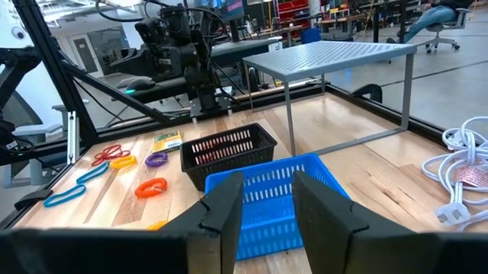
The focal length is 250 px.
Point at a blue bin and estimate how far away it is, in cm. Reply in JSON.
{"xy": [270, 233], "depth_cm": 24.9}
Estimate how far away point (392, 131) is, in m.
0.47
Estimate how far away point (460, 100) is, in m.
2.39
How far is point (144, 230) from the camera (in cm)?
3.6
